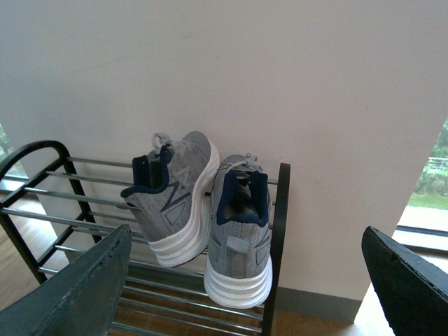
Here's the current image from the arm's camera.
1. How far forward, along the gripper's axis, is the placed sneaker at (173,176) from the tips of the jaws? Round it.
about 23 centimetres
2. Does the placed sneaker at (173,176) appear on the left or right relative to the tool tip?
left
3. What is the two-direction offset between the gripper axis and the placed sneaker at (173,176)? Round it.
left: 7 centimetres and down: 12 centimetres
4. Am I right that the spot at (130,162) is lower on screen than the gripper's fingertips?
no
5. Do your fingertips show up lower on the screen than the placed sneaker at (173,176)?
yes
